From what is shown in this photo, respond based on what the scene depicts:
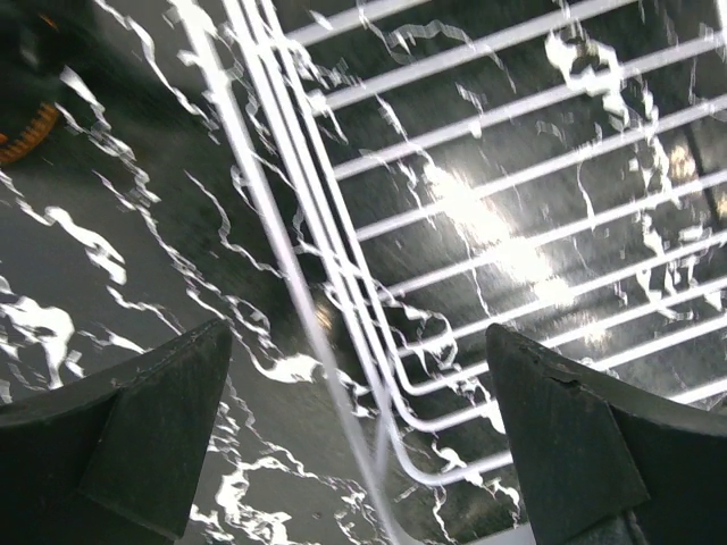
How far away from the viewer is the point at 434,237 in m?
0.232

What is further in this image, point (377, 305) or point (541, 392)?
point (377, 305)

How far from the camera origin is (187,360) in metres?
0.112

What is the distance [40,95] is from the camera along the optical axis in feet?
0.709

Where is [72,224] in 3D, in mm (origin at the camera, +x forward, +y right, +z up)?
(235, -157, 28)

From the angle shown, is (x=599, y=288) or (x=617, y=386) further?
(x=599, y=288)

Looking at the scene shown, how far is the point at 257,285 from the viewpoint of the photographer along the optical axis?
23.6 centimetres

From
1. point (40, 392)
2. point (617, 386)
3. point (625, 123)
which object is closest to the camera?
point (617, 386)

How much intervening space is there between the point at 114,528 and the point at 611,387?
0.101 metres

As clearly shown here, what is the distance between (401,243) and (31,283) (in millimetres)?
202

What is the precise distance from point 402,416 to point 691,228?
7.13 inches

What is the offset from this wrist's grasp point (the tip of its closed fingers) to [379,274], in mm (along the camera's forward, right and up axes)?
(85, 10, 21)

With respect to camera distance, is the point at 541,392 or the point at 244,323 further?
the point at 244,323

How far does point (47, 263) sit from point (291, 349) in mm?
140

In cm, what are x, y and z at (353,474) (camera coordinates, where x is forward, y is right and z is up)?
(24.6, -0.6, -11.0)

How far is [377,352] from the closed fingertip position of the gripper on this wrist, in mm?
92

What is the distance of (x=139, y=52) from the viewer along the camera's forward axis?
0.225m

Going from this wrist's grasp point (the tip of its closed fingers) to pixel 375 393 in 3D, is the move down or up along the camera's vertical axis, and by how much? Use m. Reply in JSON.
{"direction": "down", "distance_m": 0.044}

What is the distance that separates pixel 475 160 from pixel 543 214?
4.5 cm

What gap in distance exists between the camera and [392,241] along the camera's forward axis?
232 millimetres

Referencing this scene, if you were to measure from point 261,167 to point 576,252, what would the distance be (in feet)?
0.559

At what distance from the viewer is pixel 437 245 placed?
0.232 meters

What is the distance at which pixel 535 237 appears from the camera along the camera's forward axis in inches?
9.08

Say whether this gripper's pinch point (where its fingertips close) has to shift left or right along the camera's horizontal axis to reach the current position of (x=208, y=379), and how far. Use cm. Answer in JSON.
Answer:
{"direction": "left", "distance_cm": 4.3}

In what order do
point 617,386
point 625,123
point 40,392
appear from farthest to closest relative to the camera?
1. point 40,392
2. point 625,123
3. point 617,386

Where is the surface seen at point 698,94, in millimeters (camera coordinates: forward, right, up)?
(222, 168, 92)

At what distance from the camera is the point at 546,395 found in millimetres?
105
